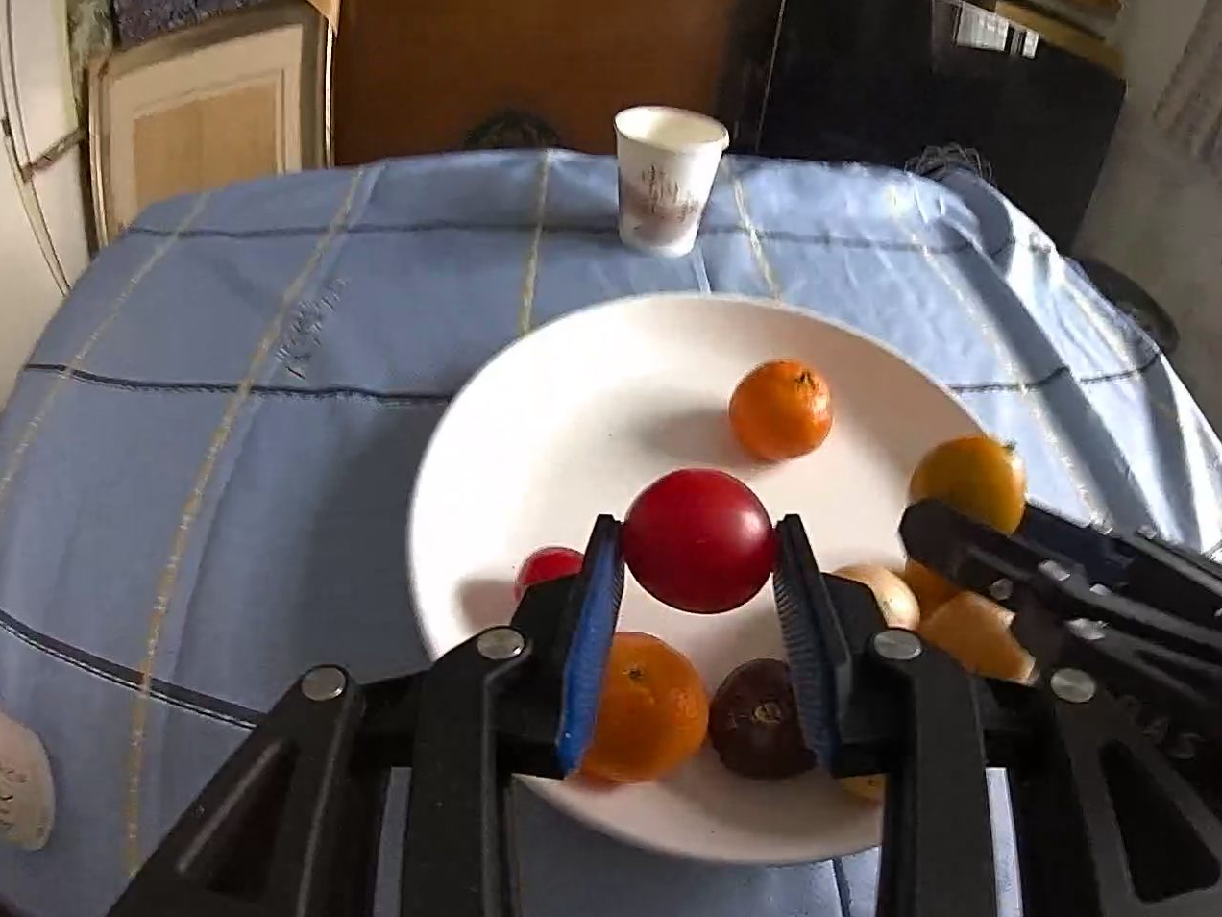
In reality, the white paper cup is 6.0 centimeters wide.
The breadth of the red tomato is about 3.0 centimeters.
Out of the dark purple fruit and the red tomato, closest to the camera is the red tomato.
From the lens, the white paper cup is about 34.6 centimeters away.
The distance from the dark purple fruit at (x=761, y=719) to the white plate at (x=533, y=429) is 14.8 centimeters.
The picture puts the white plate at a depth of 24.4 centimeters.
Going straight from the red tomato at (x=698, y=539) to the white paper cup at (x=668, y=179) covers 28.4 centimeters.
